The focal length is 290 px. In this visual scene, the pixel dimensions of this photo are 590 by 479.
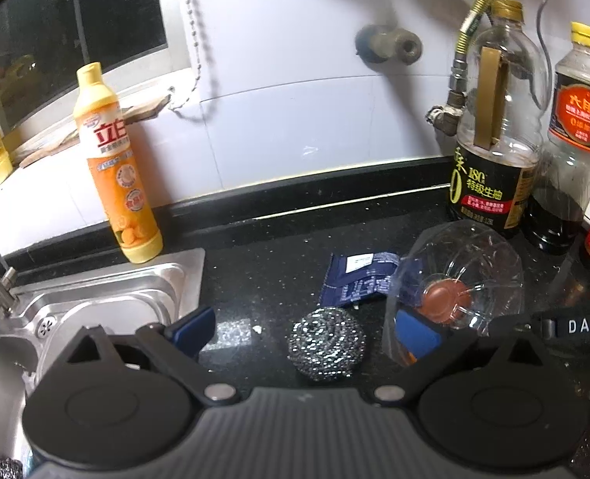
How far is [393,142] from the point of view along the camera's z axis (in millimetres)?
344

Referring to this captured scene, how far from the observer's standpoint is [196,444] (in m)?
0.04

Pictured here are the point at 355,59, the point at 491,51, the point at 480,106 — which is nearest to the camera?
the point at 491,51

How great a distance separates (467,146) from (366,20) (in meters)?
0.18

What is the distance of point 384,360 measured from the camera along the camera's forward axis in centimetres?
20.2

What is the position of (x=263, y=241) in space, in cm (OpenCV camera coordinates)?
(-3.6, 0.2, 33.4)

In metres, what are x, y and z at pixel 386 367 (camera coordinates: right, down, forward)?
(0.069, 0.098, 0.197)

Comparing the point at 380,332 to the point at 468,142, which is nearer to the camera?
the point at 380,332

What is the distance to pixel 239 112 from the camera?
0.30 m

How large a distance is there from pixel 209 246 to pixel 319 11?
0.984ft

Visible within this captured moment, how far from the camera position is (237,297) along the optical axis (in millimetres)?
274

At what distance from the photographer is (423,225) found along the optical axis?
12.50 inches

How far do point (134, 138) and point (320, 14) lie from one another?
256mm

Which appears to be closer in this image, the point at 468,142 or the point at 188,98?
the point at 468,142

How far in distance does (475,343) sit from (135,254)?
35.1cm

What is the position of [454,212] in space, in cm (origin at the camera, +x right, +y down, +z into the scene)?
(18.9, -3.2, 30.5)

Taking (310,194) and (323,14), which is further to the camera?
(310,194)

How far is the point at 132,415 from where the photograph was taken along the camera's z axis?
4.6 centimetres

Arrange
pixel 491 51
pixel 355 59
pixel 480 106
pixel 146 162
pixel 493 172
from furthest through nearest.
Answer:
pixel 146 162 → pixel 355 59 → pixel 493 172 → pixel 480 106 → pixel 491 51

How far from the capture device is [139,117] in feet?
0.92

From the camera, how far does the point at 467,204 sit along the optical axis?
0.909 feet

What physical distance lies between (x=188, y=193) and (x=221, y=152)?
0.07 meters

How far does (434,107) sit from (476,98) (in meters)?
0.12
